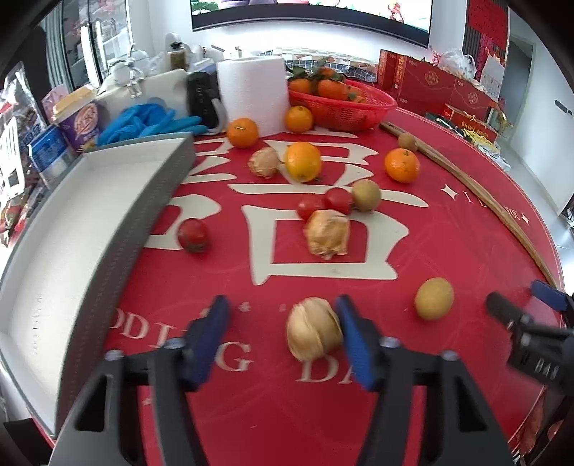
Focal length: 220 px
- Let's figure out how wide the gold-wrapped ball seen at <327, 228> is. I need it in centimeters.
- about 2.9 cm
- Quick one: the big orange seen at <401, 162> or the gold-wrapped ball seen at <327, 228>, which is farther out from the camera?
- the big orange
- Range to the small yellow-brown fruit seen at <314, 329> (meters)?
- about 0.096 m
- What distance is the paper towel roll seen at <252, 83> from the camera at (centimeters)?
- about 18.9 cm
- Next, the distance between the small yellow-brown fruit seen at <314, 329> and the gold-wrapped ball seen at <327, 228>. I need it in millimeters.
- about 62 mm
